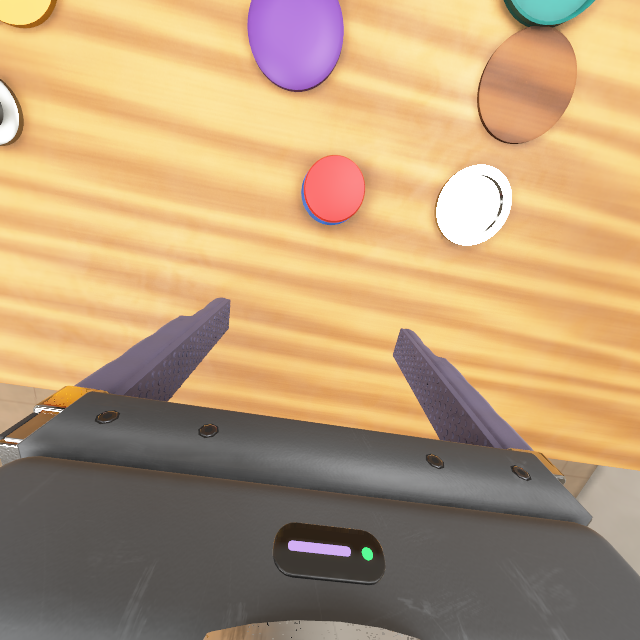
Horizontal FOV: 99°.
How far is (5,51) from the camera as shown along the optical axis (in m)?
0.27

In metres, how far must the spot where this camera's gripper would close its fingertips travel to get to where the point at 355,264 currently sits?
0.17

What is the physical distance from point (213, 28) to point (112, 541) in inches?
15.76

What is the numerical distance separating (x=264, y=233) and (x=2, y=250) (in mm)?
325

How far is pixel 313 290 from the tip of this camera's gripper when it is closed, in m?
0.16

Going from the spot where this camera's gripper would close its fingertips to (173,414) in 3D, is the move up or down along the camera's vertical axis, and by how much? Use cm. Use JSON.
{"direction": "down", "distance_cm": 1.8}

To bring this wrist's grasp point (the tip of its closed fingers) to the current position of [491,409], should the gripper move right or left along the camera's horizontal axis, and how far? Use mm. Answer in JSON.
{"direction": "right", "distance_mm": 80}

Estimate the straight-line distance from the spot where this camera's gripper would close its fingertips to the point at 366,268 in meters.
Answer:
0.17

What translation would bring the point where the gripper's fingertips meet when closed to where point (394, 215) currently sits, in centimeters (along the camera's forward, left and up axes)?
(12.0, -9.4, 13.2)

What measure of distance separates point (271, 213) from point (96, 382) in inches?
10.94

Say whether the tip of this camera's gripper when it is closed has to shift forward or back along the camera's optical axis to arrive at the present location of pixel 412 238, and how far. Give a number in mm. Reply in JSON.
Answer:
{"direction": "forward", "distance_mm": 129}

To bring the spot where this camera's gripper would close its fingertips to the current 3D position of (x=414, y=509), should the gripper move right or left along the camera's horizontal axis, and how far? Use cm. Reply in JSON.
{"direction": "right", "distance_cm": 2.4}

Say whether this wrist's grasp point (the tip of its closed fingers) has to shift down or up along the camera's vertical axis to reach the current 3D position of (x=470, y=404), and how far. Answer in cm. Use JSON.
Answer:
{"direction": "down", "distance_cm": 3.1}

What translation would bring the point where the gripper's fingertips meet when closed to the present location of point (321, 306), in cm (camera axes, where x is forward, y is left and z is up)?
(15.7, -0.6, 2.4)

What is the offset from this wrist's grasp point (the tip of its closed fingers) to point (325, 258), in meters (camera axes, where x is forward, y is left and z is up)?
(0.136, -0.011, 0.084)

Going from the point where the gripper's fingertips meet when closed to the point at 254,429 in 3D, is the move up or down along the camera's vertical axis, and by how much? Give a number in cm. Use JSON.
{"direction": "down", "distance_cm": 2.2}

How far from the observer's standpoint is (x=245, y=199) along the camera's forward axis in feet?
1.05

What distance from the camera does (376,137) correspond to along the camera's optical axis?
30.1 cm

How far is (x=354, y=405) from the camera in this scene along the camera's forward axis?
1.372ft

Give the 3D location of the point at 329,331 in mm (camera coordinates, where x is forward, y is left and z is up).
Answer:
(377, -13, -16)
